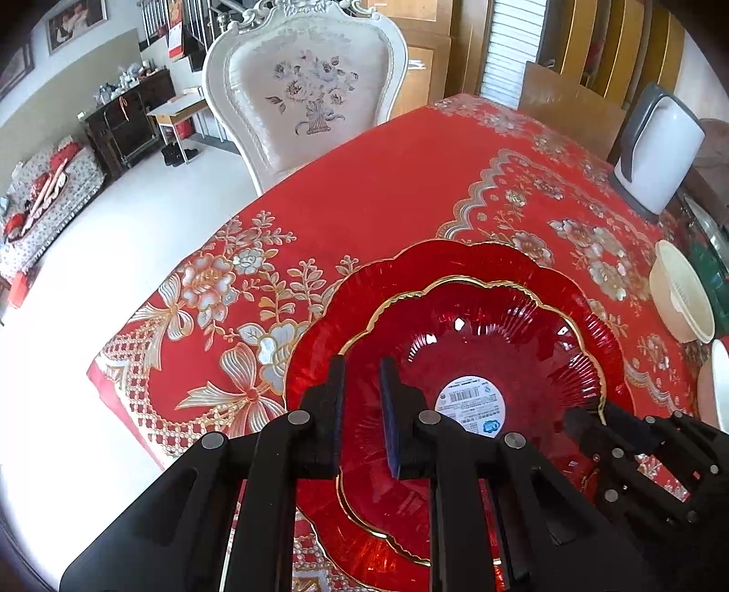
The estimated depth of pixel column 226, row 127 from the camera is forty-eight centimetres.
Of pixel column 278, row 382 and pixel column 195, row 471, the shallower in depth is pixel column 195, row 471.
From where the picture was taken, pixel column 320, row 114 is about fifty-seven centimetres away.
